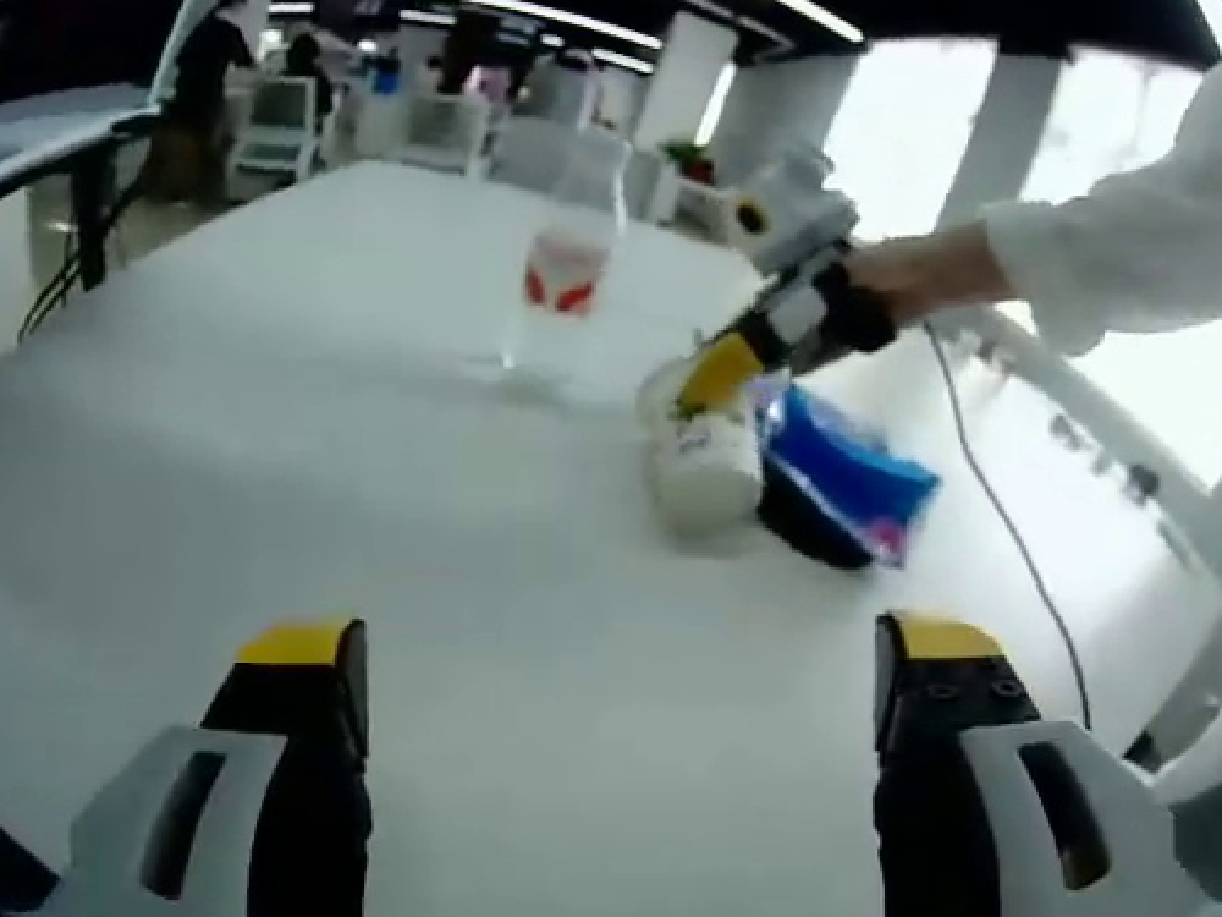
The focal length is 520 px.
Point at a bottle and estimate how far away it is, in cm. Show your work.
Pixel: (580, 231)
Opposite edges: (532, 244), (607, 266)
Size in pixels = sqrt((607 - 532)^2 + (266 - 244)^2) = 78 px
Physical size ≈ 4.8 cm
Distance from the camera = focal length * physical size / size in pixels = 520 * 4.8 / 78 = 32.0 cm
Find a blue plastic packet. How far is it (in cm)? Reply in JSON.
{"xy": [873, 492], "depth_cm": 30.3}
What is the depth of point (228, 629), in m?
0.14
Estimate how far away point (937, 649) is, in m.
0.08
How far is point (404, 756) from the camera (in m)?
0.13
